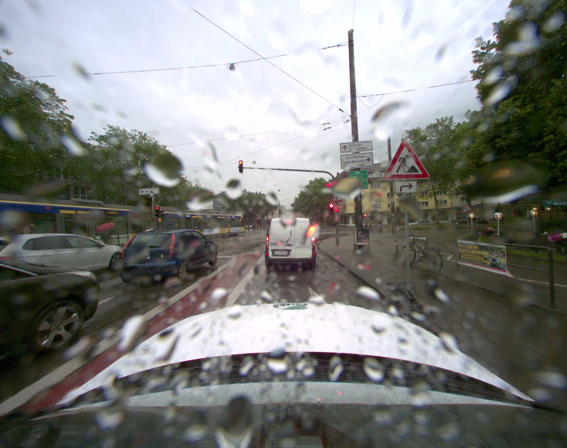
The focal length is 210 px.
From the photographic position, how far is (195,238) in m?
5.88

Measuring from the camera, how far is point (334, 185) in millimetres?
12004

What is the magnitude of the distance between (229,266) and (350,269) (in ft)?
14.0

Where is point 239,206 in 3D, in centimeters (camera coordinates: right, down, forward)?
(-1753, -601, 7759)

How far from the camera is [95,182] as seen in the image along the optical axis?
38.6 metres

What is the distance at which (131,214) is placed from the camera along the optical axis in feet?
51.4

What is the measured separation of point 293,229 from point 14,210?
41.2 ft

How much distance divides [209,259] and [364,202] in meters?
8.34

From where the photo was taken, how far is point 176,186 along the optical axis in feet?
145

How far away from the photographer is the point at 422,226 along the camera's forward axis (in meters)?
32.6

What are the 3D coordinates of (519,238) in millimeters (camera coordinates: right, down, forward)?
(12116, 798, 11063)

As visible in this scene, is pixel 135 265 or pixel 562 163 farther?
pixel 562 163

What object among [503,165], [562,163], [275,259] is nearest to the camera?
[275,259]

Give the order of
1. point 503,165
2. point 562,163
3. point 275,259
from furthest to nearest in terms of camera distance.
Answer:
1. point 503,165
2. point 562,163
3. point 275,259

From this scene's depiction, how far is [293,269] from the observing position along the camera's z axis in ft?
22.4

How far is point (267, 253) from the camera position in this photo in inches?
273

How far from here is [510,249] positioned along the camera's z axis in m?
11.5

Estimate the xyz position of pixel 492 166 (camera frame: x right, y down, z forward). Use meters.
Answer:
(14.68, -3.96, 15.15)

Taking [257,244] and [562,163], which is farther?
[562,163]

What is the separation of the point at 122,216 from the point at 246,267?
12752mm

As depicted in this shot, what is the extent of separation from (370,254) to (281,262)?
657cm

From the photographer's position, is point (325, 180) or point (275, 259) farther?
point (325, 180)

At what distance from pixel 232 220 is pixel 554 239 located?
28017mm
